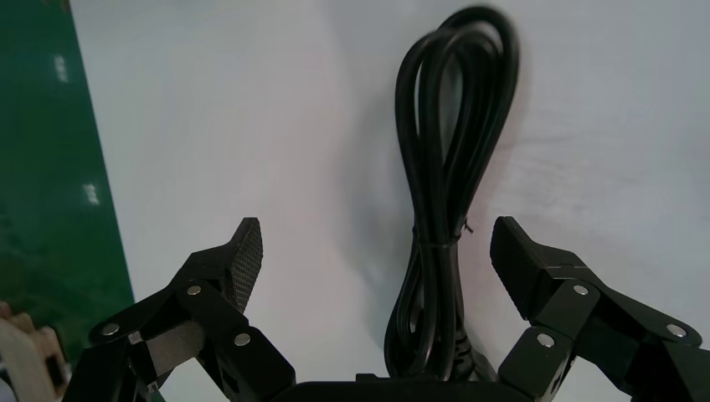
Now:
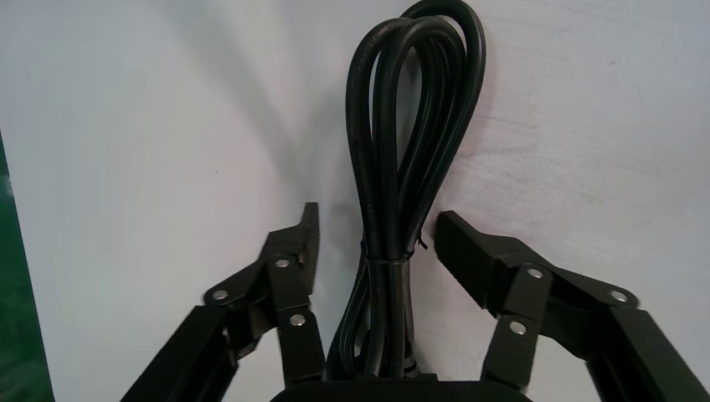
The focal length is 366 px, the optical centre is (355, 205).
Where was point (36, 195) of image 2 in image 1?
[126, 202]
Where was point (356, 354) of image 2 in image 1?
[412, 331]
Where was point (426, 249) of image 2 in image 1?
[472, 234]
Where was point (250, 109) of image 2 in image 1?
[307, 116]
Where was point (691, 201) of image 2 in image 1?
out of view
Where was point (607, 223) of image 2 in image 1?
[649, 203]
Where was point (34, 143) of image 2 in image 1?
[124, 157]
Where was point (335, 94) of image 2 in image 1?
[383, 98]
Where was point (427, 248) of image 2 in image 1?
[473, 232]
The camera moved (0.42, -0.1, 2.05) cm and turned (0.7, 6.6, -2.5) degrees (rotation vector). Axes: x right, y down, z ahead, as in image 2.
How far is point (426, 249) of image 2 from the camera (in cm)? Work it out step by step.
In image 1: (472, 234)
Lens distortion: small
Without the rotation = (472, 234) rotated by (-0.7, -6.6, 2.5) degrees = (426, 242)
Parallax in y = 242 − 249 = -7 px, too small to triangulate
Depth by eye ≈ 17.7 cm
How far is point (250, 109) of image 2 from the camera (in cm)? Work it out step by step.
In image 1: (307, 116)
Lens distortion: small
Without the rotation = (307, 116) rotated by (-0.7, -6.6, 2.5) degrees = (267, 116)
Parallax in x = 267 − 250 = 17 px
Pixels from centre = 267 − 355 = -88 px
Depth = (focal length × move right − pixels from centre × move ahead) ÷ parallax = (366 × 0.42 − (-88) × 2.05) ÷ 17 = (153.72 − (-180.4)) ÷ 17 = 334.12 ÷ 17 = 19.7 cm
